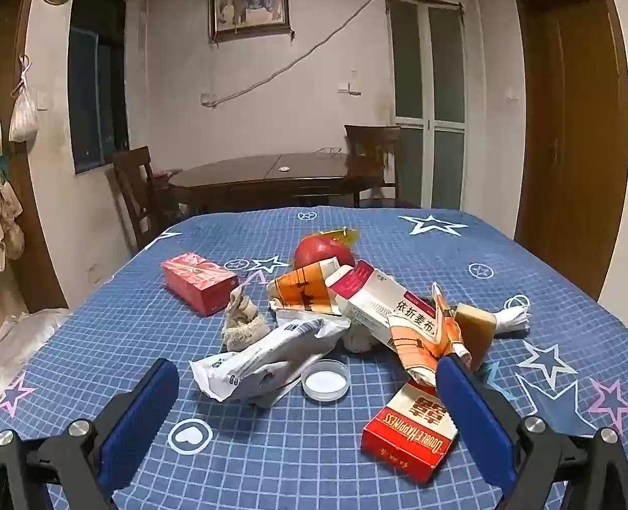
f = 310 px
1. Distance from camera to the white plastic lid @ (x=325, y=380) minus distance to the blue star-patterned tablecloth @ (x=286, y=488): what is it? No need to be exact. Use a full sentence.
The front-to-back separation from the blue star-patterned tablecloth @ (x=286, y=488) back to the white plastic lid @ (x=325, y=380) is 4 inches.
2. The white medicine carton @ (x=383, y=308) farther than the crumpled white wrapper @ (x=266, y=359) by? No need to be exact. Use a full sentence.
The white medicine carton @ (x=383, y=308) is farther from the camera than the crumpled white wrapper @ (x=266, y=359) by 2 inches.
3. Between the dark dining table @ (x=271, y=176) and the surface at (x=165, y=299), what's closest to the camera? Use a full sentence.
When the dark dining table @ (x=271, y=176) and the surface at (x=165, y=299) are compared by distance to the camera, the closer is the surface at (x=165, y=299).
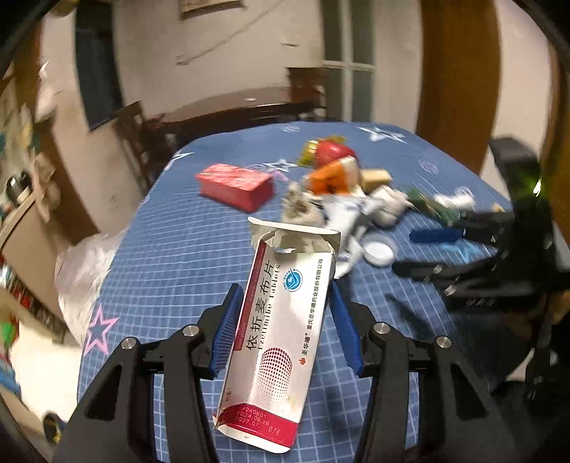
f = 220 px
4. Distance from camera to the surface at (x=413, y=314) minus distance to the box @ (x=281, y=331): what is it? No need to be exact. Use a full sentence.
The front-to-back separation from the box @ (x=281, y=331) back to the surface at (x=413, y=314) is 3 inches.
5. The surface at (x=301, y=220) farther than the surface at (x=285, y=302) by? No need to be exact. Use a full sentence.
The surface at (x=301, y=220) is farther from the camera than the surface at (x=285, y=302) by 5 inches.
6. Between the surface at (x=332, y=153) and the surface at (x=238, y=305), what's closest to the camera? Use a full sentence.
When the surface at (x=332, y=153) and the surface at (x=238, y=305) are compared by distance to the camera, the closer is the surface at (x=238, y=305).
